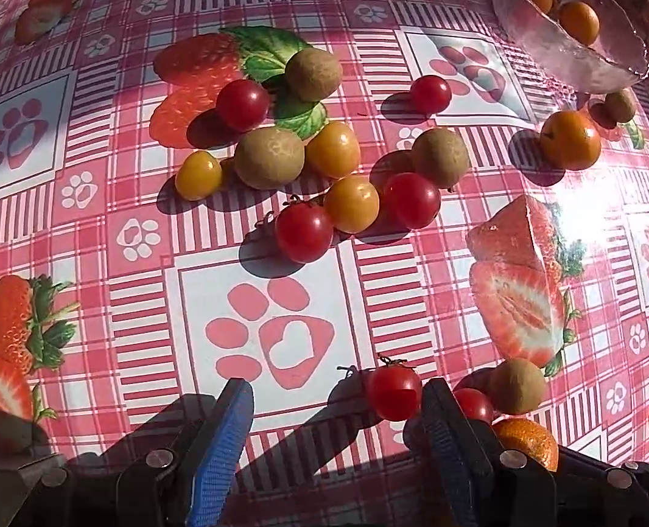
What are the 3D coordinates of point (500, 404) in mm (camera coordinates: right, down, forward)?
(72, 57, 134)

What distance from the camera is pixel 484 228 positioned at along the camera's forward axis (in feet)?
0.55

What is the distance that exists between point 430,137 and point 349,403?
0.12m

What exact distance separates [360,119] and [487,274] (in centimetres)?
9.4

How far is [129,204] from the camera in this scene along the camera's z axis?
0.484 feet

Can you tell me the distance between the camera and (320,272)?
15.2 centimetres

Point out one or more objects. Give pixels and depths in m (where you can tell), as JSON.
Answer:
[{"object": "stemmed red tomato", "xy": [392, 391], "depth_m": 0.128}, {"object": "glass bowl", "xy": [607, 72]}, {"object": "small longan", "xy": [620, 104], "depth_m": 0.188}, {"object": "orange kumquat", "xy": [570, 139], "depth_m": 0.158}]

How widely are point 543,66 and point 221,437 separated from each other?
25.8 cm

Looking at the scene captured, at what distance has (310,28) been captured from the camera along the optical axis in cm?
18.1

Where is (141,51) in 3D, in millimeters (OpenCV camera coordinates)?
(-101, -118, 165)

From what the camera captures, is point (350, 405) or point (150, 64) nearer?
point (350, 405)

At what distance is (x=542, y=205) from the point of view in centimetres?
17.5

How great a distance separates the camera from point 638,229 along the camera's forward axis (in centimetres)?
18.6

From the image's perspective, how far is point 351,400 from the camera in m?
0.14

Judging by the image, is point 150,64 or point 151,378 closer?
point 151,378

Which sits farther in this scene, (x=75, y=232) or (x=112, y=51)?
(x=112, y=51)

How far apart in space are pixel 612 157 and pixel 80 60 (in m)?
0.34

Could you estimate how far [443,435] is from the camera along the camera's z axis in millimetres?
93
